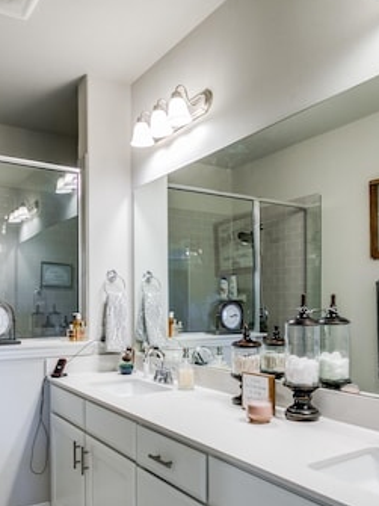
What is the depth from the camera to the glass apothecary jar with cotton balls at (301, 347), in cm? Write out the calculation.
Opposite edges: (302, 294), (302, 389)
True size across the view: about 34.6 cm
Apparent size = 389 - 294 = 95 px
Focal length: about 440 px
Depth = focal length * true size / apparent size = 440 * 34.6 / 95 = 160.3 cm
